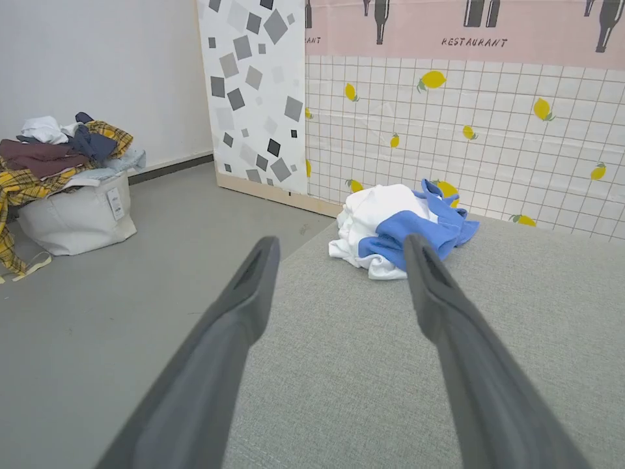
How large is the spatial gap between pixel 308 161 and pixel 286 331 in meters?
1.044

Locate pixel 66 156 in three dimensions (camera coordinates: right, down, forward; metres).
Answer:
(-0.751, -0.240, 0.981)

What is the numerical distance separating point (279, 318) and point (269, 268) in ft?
0.894

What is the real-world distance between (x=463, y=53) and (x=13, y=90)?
5.246 feet

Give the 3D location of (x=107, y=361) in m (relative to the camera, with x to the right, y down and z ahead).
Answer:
(-0.484, 0.301, 0.776)

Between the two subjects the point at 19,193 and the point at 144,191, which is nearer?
the point at 19,193

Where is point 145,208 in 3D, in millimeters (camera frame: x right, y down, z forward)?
(-776, -125, 1512)

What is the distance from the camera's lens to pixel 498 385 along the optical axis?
59mm

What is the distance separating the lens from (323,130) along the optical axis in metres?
1.207

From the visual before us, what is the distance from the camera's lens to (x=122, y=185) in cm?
117.3

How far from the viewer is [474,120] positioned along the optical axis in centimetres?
92.0

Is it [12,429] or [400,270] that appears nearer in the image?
[400,270]

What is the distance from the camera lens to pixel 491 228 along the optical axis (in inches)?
19.72

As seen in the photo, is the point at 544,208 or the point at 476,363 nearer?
the point at 476,363

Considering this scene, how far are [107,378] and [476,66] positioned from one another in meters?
1.236

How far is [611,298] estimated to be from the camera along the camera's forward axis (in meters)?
0.334

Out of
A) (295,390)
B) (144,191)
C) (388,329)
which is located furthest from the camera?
(144,191)

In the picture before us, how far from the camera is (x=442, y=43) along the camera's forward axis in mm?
880

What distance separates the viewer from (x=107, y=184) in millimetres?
1105

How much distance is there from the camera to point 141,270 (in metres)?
1.085

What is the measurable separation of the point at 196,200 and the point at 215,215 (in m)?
0.199

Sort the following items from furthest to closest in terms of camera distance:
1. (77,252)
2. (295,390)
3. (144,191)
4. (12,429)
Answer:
(144,191) → (77,252) → (12,429) → (295,390)

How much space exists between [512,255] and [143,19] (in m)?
1.817
